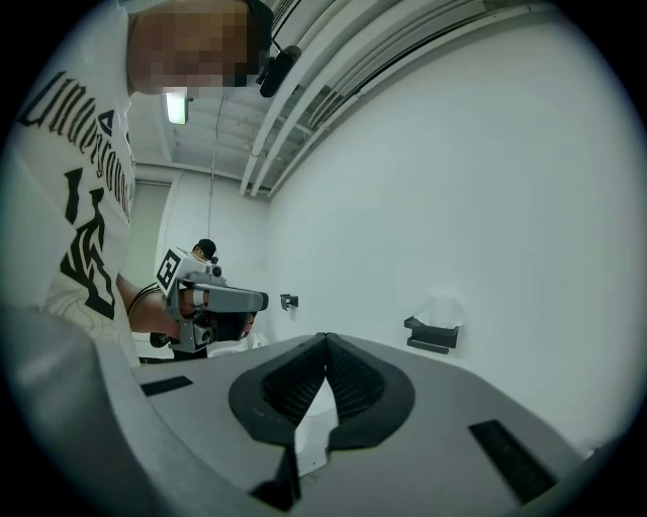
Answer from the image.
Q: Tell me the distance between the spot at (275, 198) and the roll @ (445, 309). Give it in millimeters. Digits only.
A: 2383
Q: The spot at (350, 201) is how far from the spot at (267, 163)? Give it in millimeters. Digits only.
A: 1274
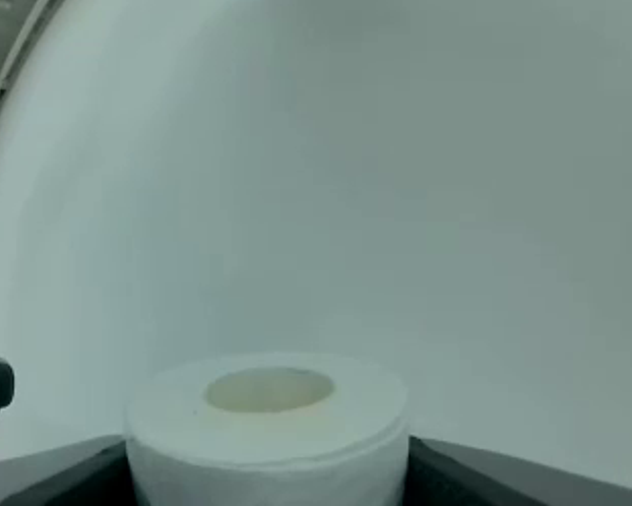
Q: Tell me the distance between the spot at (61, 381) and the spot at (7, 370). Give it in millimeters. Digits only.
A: 345
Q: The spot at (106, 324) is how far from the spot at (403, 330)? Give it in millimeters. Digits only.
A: 313
